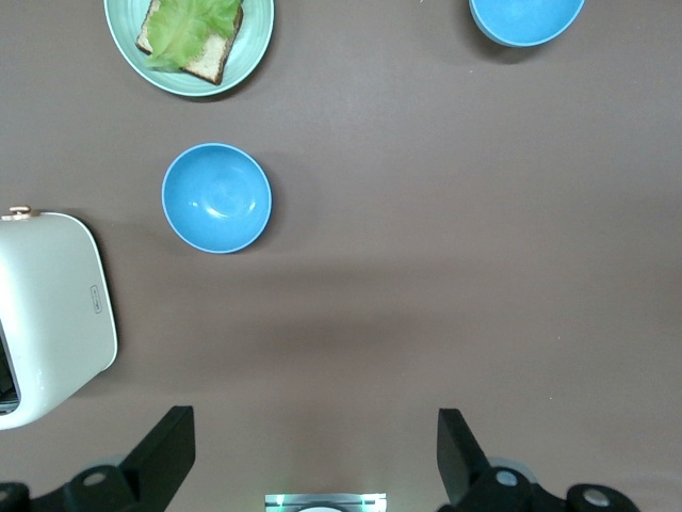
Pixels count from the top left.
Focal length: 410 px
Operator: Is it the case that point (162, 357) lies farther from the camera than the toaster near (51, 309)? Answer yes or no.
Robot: yes
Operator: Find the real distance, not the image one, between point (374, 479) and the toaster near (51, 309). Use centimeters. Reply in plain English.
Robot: The estimated distance from the toaster near (51, 309) to point (374, 479) is 51.6 centimeters.
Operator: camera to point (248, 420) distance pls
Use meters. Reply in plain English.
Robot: From where the picture was taken, point (248, 420) is about 0.631 meters away.
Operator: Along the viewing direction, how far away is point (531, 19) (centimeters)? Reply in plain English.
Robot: From the viewpoint of this photo, point (531, 19) is 49.6 centimeters away.
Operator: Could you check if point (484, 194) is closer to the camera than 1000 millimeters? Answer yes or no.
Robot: yes
